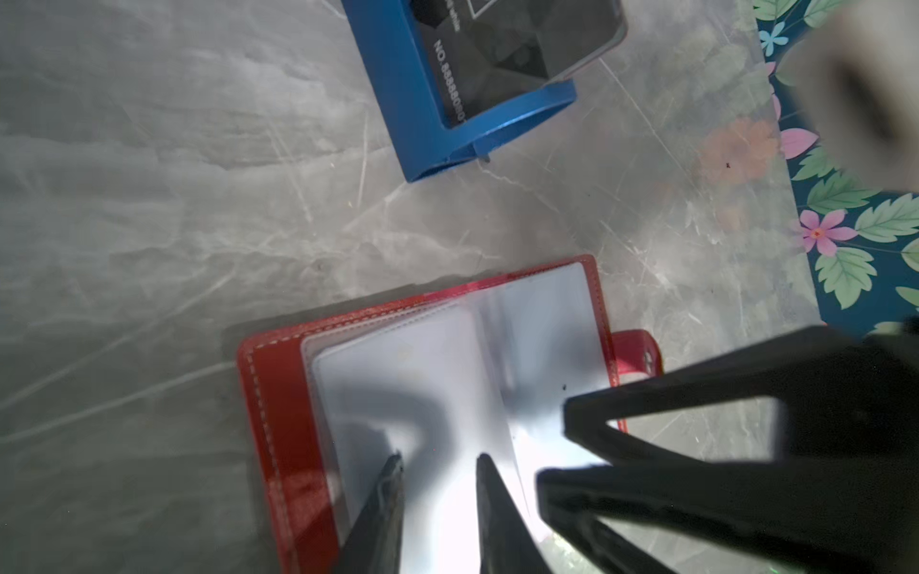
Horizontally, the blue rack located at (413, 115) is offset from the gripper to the left.
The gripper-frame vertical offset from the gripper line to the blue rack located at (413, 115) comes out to 3 inches up.
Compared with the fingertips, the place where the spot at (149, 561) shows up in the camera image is lower.
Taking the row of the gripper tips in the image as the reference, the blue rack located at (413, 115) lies above it.
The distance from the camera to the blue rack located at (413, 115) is 4 inches.
